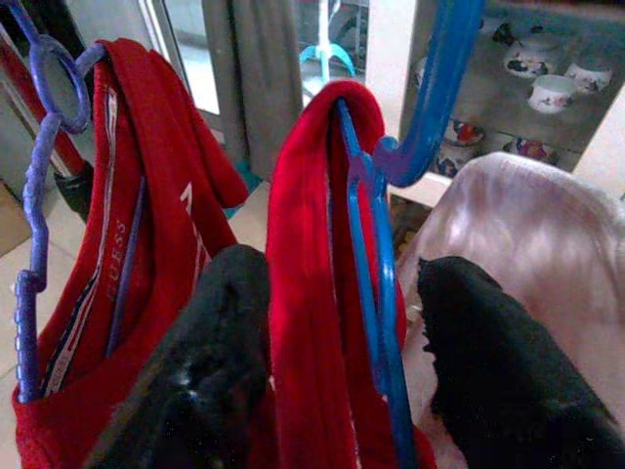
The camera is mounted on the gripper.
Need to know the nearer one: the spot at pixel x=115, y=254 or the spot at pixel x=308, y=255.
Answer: The spot at pixel x=308, y=255.
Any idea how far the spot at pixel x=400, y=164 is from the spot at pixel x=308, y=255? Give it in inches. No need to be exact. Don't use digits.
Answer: Three inches.
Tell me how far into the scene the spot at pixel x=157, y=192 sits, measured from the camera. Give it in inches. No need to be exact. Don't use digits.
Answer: Eleven inches.
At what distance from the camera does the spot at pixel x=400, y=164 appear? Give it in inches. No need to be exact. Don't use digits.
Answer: Three inches.
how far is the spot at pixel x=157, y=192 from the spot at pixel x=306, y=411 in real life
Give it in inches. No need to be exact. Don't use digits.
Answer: Eight inches.
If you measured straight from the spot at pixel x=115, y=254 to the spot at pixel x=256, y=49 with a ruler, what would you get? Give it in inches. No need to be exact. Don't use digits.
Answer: Thirty-two inches.
